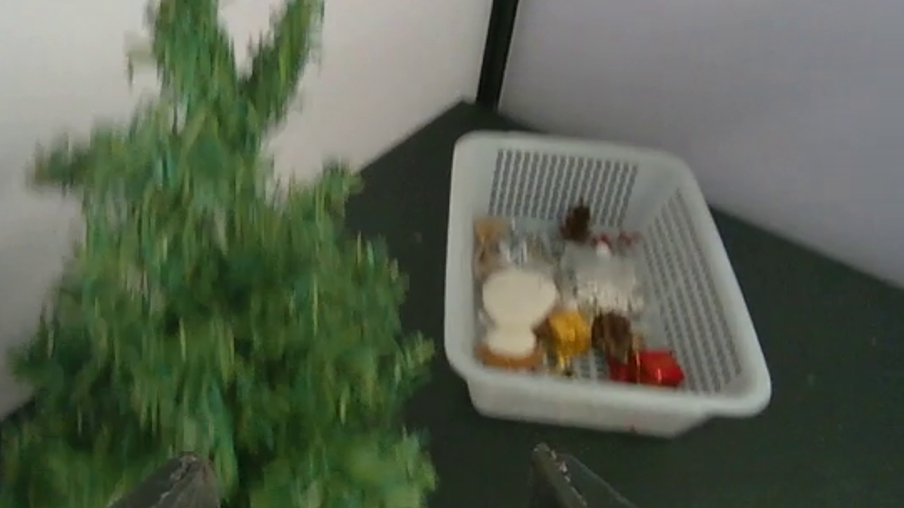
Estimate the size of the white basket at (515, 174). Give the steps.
True size ~ 26.8 cm
Edges: (446, 274), (741, 295)
Size in the image = sqrt((741 - 446)**2 + (295 - 274)**2) = 296 px
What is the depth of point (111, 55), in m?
0.50
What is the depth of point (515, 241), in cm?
76.2
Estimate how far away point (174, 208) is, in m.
0.23
